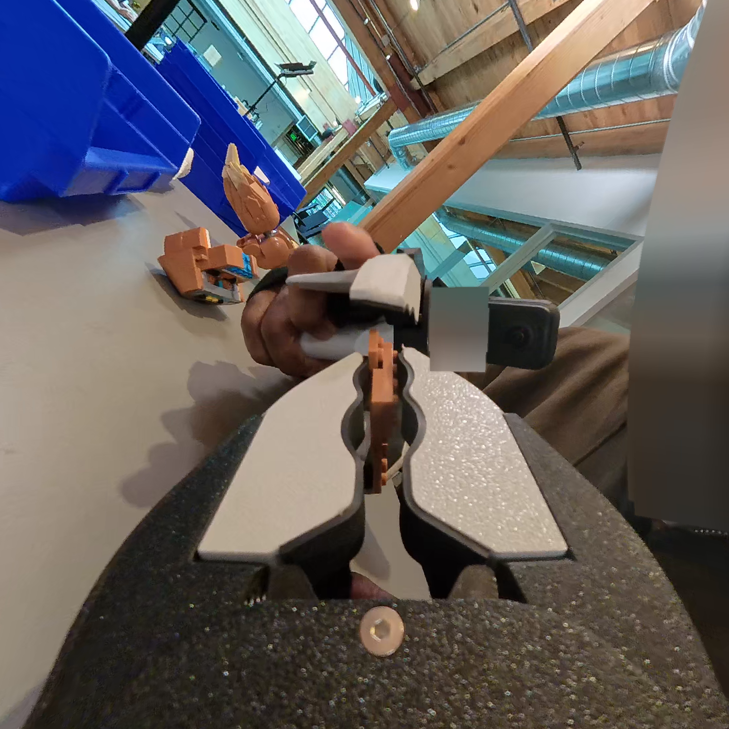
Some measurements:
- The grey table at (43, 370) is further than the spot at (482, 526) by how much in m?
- 0.098 meters
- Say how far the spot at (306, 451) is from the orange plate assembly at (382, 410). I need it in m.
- 0.033 meters
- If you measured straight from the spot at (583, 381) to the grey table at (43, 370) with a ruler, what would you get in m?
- 0.377 meters
